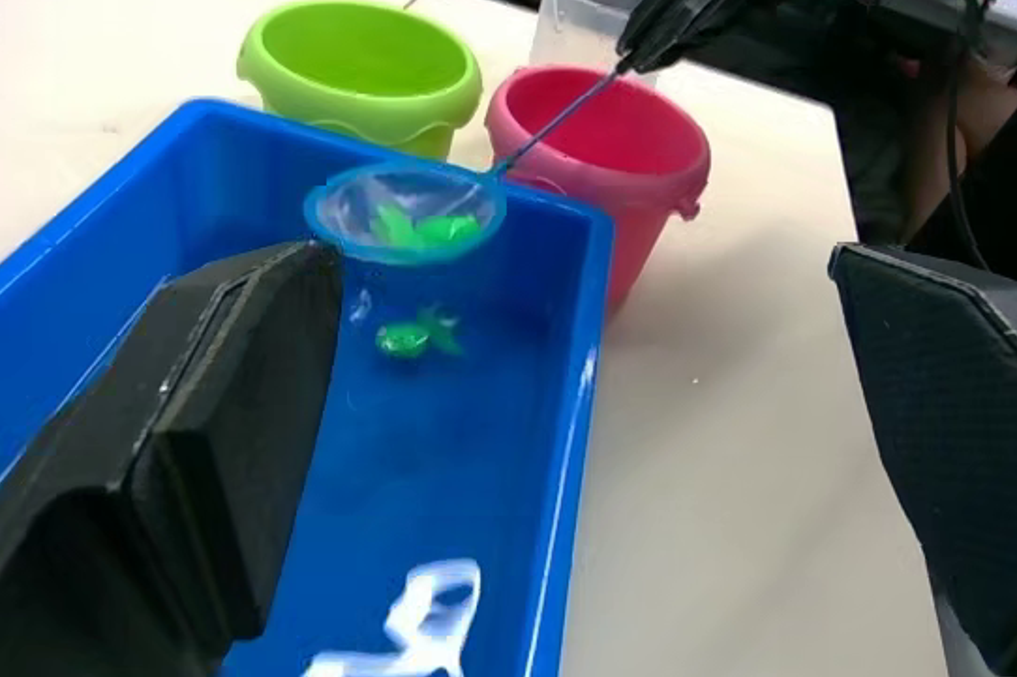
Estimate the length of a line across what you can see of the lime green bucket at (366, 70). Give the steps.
Physical size ≈ 11.1 cm
Edge pixels: (248, 36), (477, 102)
Size in the image = √((477 − 248)² + (102 − 36)²) = 238 px
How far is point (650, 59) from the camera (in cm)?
34.0
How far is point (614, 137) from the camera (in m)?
0.385
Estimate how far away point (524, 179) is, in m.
0.327
